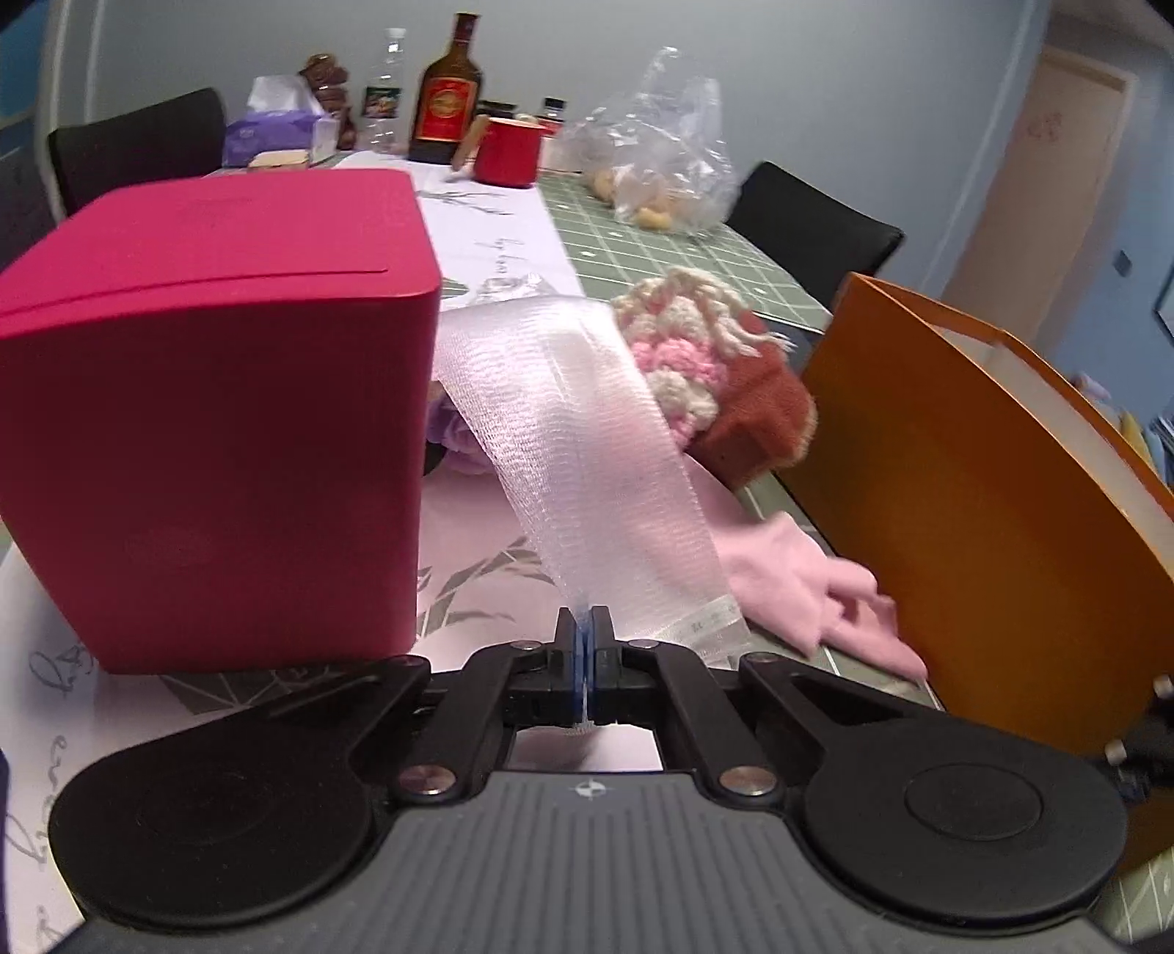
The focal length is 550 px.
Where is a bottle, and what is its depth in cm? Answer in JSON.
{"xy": [447, 96], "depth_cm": 63.0}
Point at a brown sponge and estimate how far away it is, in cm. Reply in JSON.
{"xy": [763, 418], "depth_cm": 20.0}
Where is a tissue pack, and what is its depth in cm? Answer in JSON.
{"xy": [279, 136], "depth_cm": 53.9}
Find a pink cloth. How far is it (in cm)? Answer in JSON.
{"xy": [799, 579], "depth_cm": 20.7}
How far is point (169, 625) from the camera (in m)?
0.110
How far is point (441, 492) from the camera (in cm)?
21.4
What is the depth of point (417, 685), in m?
0.087
